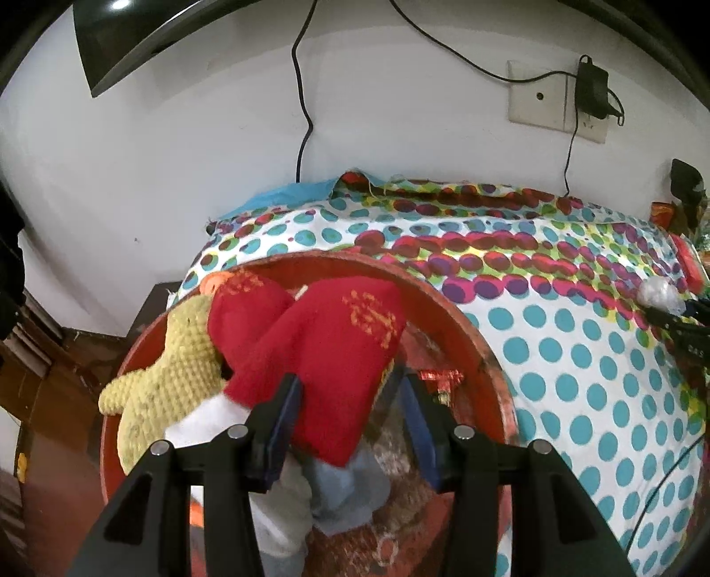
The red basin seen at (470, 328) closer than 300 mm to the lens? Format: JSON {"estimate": true}
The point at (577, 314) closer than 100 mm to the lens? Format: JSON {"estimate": false}
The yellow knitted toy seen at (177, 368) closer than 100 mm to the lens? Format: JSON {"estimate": false}
